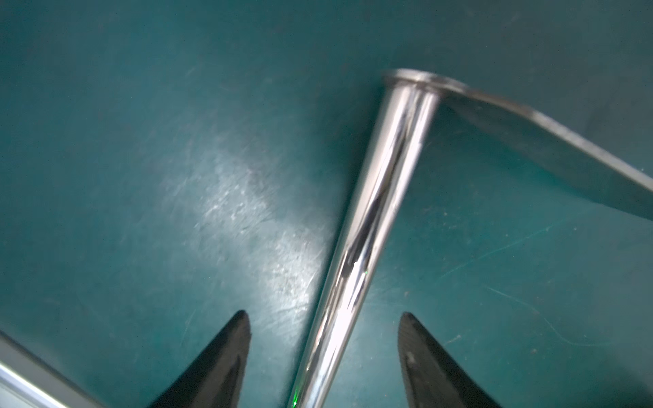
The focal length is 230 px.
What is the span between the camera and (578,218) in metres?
0.13

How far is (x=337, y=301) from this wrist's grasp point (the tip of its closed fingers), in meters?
0.02

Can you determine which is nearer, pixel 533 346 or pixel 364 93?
pixel 364 93

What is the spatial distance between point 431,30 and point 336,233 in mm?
99

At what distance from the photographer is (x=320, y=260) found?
0.13 meters

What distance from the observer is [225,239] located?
129 millimetres

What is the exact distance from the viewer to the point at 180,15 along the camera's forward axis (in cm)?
9.7

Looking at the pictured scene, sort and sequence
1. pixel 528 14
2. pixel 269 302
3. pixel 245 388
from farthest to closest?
pixel 245 388
pixel 269 302
pixel 528 14

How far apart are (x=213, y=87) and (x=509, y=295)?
199mm

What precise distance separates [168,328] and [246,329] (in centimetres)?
9.3

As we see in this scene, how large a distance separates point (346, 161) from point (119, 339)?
0.599ft

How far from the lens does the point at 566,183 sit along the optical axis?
4.72 inches

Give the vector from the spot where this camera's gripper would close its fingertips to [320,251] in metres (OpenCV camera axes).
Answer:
(-0.002, -0.022, 0.036)

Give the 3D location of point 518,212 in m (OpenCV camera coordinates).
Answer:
(0.106, 0.007, 0.125)

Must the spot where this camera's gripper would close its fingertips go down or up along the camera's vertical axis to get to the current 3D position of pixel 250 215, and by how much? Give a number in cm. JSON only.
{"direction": "up", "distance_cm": 4.1}

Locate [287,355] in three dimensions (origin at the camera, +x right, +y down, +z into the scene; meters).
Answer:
(-0.024, 0.100, 0.155)

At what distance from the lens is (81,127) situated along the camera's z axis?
11.0 centimetres

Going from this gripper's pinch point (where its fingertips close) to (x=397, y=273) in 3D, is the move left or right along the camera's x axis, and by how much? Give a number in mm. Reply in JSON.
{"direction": "right", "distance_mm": 44}

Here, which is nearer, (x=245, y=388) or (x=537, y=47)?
(x=537, y=47)

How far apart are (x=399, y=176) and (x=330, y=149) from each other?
0.04 metres

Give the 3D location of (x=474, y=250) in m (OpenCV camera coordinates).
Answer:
(0.087, 0.028, 0.132)

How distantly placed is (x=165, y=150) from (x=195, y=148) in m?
0.01

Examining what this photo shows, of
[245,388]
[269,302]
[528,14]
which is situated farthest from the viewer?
[245,388]

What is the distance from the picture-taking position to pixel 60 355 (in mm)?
155

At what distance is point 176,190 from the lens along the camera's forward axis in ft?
0.39

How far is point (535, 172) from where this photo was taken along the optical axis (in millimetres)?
118

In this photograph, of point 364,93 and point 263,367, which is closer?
point 364,93
